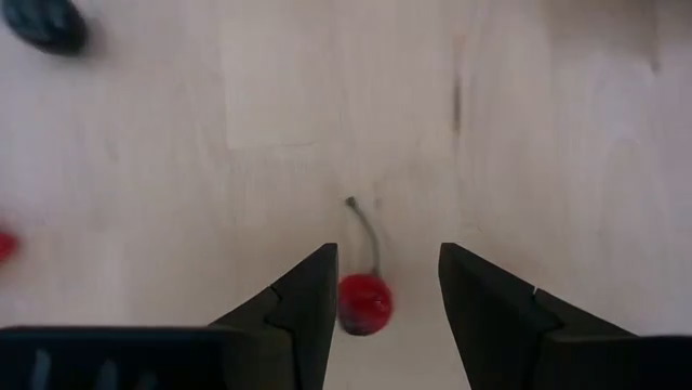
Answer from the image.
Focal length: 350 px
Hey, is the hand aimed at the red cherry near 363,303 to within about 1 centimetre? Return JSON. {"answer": false}
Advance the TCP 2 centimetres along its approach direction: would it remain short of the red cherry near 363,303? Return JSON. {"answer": false}
